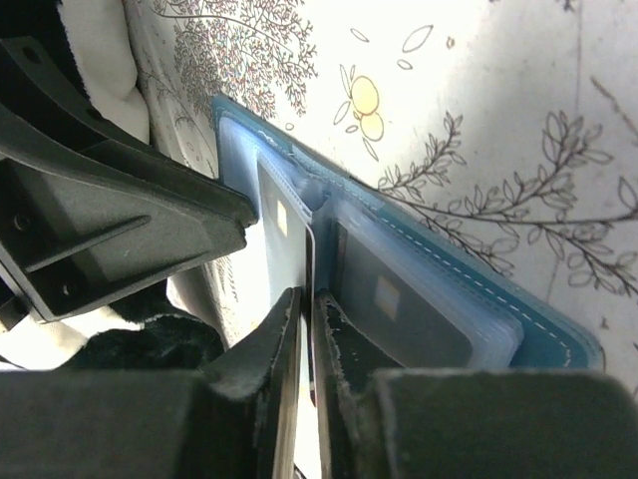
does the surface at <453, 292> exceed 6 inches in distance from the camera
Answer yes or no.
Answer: No
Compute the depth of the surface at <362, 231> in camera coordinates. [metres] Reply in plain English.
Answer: From the viewpoint of this photo, the surface at <362, 231> is 0.122 metres away.
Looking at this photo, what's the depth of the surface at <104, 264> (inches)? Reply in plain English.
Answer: The surface at <104, 264> appears at a camera distance of 6.6 inches.
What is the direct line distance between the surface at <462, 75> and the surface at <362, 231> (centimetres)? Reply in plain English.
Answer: A string stretched from the surface at <462, 75> to the surface at <362, 231> would measure 5.0 centimetres.
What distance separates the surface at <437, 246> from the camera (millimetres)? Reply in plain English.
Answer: The surface at <437, 246> has a depth from the camera of 107 millimetres.
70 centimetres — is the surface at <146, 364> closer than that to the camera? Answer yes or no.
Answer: Yes
